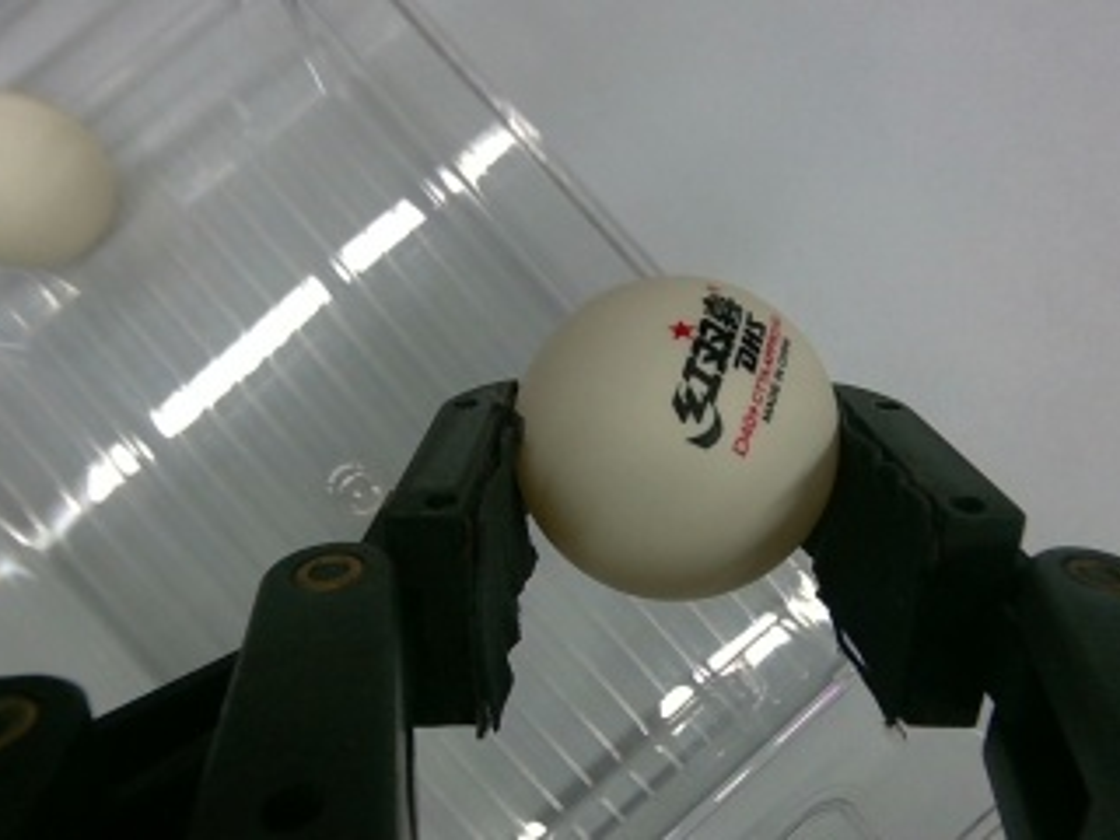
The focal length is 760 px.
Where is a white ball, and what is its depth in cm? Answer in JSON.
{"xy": [8, 173], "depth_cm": 16.7}
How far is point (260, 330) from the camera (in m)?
0.204
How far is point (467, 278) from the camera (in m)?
0.207
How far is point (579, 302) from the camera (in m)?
0.208
